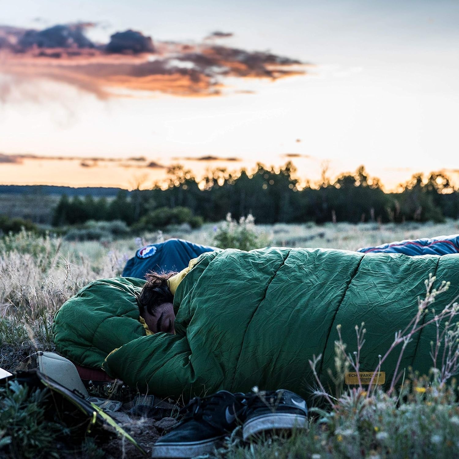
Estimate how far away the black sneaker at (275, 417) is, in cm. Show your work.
Edges: (243, 423), (307, 410)
Actual span parallel to the image plane ≈ 30.7 cm
Span in pixels = √((307 − 243)² + (423 − 410)²) = 65 px
Focal length ≈ 480 px
Distance = focal length × actual span ÷ span in pixels = 480 × 30.7 ÷ 65 = 226.7 cm
